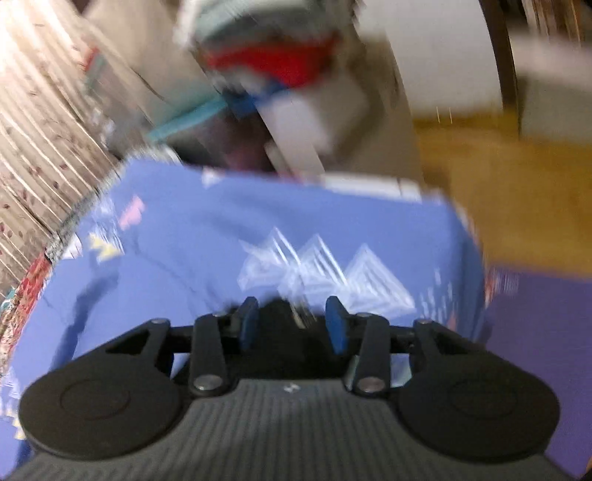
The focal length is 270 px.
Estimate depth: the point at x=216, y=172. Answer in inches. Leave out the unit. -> 21.9
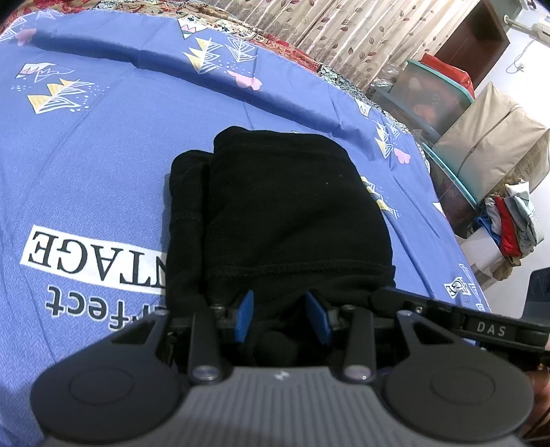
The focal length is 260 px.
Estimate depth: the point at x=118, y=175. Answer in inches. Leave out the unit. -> 7.5
